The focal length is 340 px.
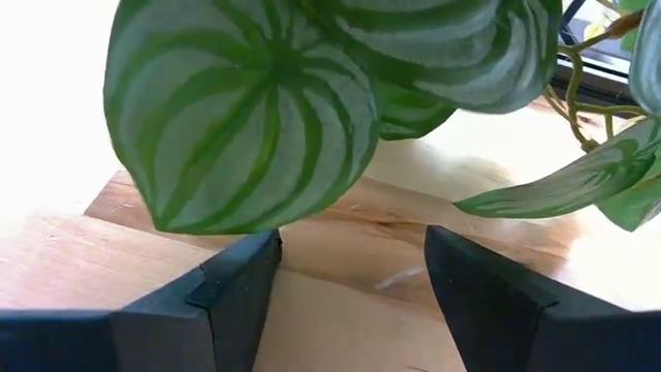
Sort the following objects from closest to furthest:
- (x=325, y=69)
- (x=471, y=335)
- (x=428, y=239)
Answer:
(x=325, y=69), (x=471, y=335), (x=428, y=239)

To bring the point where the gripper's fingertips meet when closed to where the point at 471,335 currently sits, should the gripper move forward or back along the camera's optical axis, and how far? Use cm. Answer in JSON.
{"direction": "back", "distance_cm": 2.9}

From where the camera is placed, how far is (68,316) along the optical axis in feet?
0.112

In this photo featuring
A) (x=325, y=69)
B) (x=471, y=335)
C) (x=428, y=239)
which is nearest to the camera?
(x=325, y=69)

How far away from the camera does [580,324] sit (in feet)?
0.166

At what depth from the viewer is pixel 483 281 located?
75 millimetres

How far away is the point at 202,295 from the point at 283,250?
0.049 metres

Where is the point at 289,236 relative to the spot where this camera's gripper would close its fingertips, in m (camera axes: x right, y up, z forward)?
(-0.024, 0.001, 0.005)

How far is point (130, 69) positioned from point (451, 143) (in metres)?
0.129

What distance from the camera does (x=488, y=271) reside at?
2.91 inches

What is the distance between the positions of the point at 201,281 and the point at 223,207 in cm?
1.7

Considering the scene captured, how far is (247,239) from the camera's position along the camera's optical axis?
0.092 m

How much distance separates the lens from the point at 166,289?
0.065 m

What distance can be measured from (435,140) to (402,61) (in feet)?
0.302

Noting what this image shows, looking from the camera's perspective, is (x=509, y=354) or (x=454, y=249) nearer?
(x=509, y=354)

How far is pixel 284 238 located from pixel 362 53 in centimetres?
7.0

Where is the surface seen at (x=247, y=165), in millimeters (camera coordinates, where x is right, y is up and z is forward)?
(-15, 4, 62)

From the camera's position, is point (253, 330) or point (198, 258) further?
point (198, 258)

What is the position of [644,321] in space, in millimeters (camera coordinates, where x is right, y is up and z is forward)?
(39, -17, 41)

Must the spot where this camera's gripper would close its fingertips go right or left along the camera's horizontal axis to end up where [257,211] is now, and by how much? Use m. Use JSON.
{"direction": "left", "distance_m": 0.024}

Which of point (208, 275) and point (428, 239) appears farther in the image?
point (428, 239)

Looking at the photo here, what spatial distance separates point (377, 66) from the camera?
6.4 cm

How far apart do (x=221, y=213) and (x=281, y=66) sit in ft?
0.096

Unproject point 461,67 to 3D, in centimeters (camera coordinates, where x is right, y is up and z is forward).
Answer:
(2.6, 2.3, 6.6)

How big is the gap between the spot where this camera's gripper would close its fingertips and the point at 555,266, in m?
0.074

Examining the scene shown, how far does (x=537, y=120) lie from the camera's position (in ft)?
0.555

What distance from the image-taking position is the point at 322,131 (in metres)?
0.063
